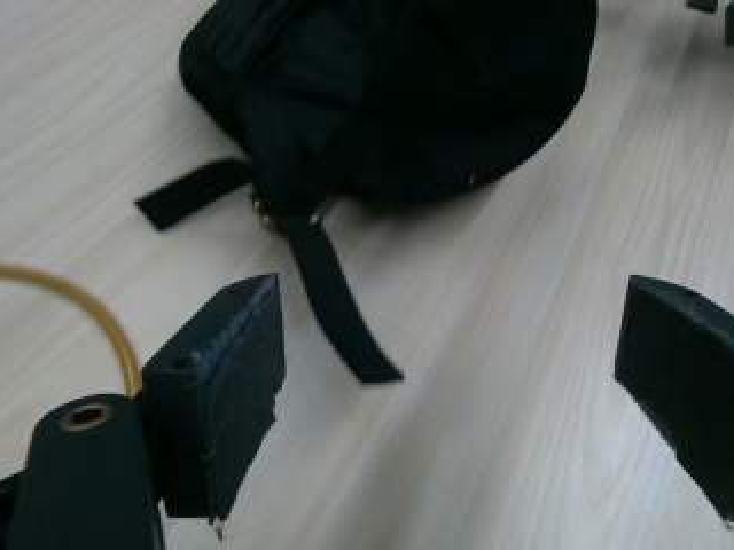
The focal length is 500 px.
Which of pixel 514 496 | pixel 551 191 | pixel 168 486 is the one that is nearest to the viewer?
pixel 168 486

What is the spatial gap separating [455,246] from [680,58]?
0.224 meters

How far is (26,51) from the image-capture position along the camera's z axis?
0.299 m

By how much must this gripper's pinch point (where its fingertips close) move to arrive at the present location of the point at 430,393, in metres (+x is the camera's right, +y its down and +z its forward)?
(0.005, 0.037, 0.075)

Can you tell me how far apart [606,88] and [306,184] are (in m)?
0.204

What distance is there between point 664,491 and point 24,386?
0.762 ft

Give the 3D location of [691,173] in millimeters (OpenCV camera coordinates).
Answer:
(173, -55, 251)

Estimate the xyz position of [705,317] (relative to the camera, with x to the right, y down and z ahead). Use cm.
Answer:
(5.5, 0.7, 7.6)

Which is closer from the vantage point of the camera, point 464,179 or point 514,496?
point 514,496

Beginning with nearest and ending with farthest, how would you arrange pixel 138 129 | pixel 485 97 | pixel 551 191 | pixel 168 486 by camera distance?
pixel 168 486, pixel 485 97, pixel 551 191, pixel 138 129

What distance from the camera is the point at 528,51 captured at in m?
0.183

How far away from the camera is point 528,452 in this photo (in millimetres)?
174

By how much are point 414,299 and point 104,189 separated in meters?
0.154

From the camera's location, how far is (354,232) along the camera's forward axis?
0.228 meters

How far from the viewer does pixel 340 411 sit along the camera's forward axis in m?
0.184

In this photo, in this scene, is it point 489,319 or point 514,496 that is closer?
point 514,496

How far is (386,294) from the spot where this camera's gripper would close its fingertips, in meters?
0.099

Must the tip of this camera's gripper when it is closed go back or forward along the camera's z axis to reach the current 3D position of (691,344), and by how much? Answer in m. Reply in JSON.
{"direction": "back", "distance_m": 0.035}

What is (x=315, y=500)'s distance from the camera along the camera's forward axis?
0.549 feet

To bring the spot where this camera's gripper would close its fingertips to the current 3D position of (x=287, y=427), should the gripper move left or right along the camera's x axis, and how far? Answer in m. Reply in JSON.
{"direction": "left", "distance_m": 0.047}

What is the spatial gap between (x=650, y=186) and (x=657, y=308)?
192 millimetres

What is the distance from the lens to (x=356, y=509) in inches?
6.52

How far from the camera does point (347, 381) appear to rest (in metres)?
0.190

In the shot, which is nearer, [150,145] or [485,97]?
[485,97]

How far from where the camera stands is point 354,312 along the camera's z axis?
184 mm

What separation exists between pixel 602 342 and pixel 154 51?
29.1 cm

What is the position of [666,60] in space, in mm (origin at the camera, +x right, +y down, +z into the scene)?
(194, -139, 306)
